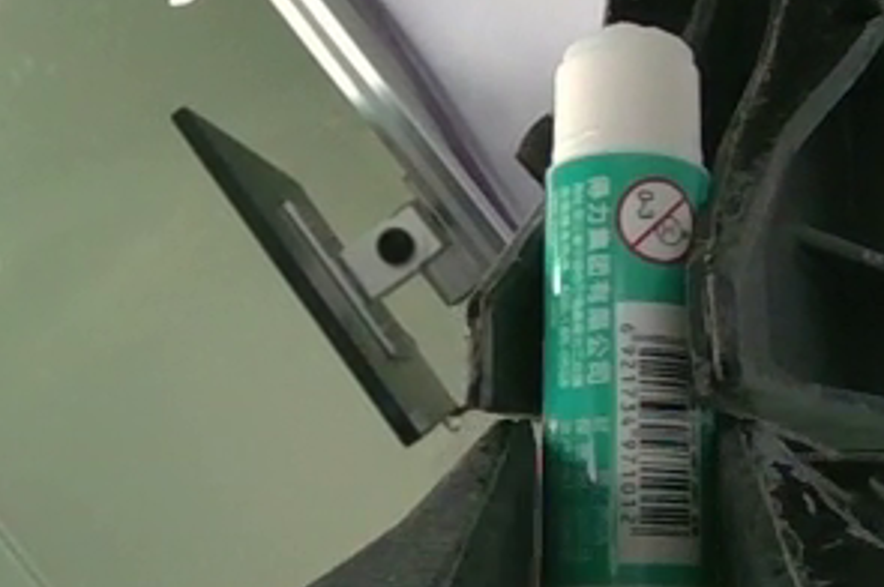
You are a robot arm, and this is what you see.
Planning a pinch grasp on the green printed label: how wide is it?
The green printed label is approximately 1.6 cm in width.

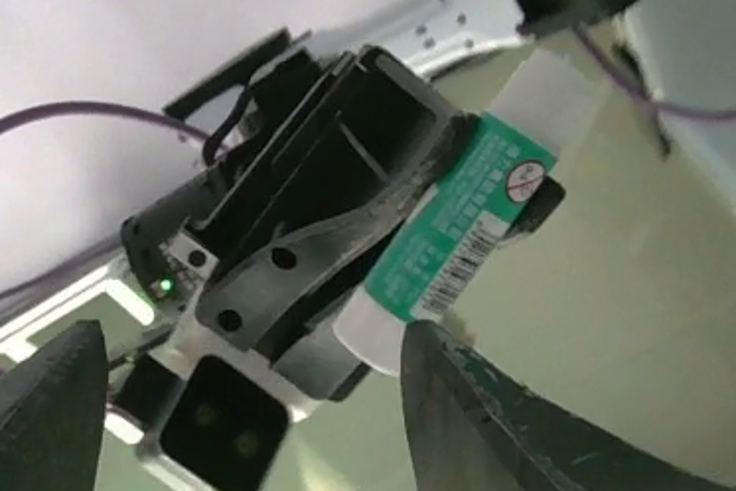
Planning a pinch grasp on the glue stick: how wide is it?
The glue stick is approximately 1.8 cm in width.

